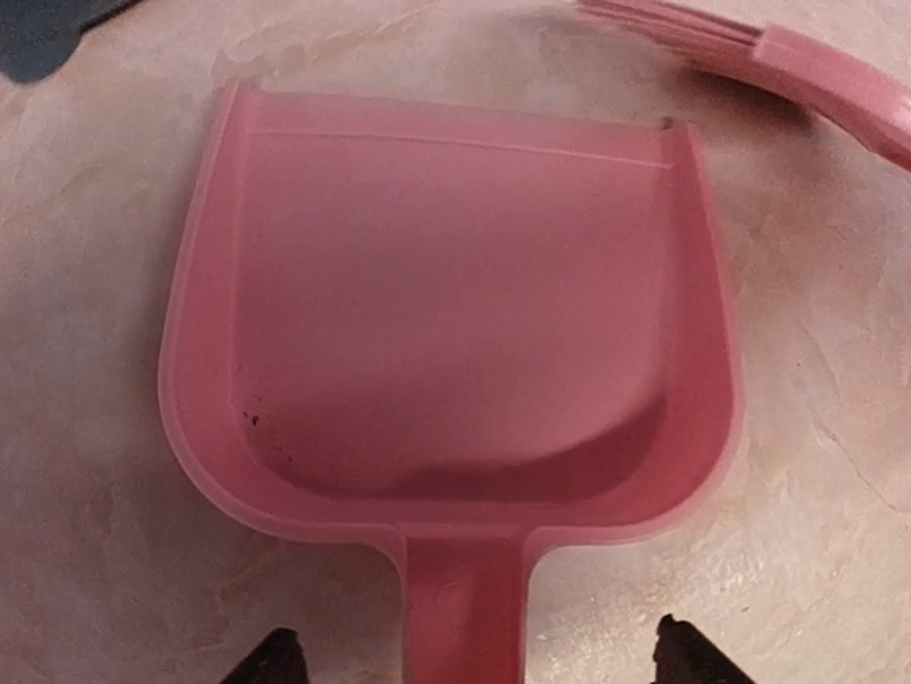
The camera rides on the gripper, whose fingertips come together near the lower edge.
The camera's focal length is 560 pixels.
Query: What is the remaining forward travel for the fingers to reach the pale pink dustpan near (x=458, y=332)?
Result: Approx. 7.7 cm
Query: What is the remaining forward travel for the fingers to reach the brush near (x=820, y=78)?
Result: Approx. 5.3 cm
Query: up/down in my cam frame to face the pale pink dustpan near (x=458, y=332)
Result: Up
Query: If I wanted my jaws lined up with the brush near (x=820, y=78), how far would I slide sideways?
Result: Right by 7.6 cm
